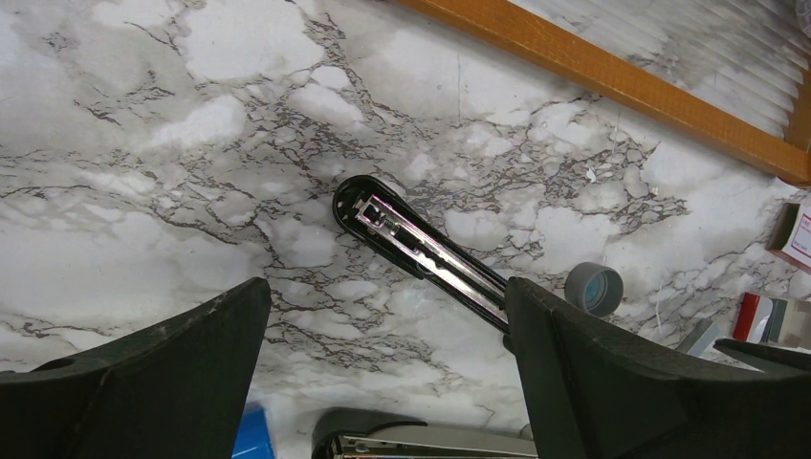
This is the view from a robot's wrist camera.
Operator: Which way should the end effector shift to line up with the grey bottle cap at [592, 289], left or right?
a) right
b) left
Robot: a
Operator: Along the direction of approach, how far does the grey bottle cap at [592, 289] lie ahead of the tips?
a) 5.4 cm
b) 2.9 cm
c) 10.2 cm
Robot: a
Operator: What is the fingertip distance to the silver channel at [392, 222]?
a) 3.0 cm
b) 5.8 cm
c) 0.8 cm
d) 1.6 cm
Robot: b
